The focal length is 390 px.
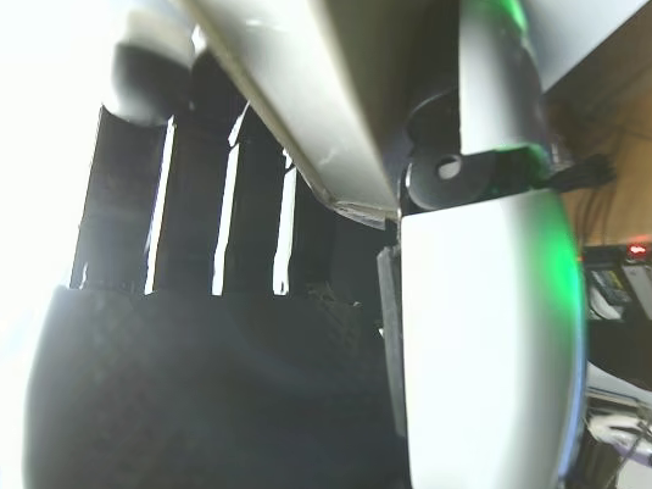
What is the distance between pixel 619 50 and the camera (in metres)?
0.857

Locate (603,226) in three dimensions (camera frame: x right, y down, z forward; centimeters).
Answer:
(51.5, -3.4, 72.7)

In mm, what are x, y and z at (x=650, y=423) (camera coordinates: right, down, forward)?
(725, 397, 827)

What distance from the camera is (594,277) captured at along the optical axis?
28.64 inches

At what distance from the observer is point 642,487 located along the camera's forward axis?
884 mm

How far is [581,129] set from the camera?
0.965 metres

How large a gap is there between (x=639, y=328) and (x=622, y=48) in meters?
0.596

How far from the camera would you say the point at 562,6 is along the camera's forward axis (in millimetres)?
435

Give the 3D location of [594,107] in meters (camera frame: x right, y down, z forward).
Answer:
(0.656, -0.334, 0.971)

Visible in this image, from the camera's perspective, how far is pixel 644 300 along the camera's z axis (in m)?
0.693

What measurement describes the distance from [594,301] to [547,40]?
1.803ft

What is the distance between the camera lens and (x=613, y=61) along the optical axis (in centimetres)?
88.0

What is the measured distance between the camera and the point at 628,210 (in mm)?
700

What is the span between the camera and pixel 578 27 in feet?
1.450

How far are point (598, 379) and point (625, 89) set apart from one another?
0.654 metres
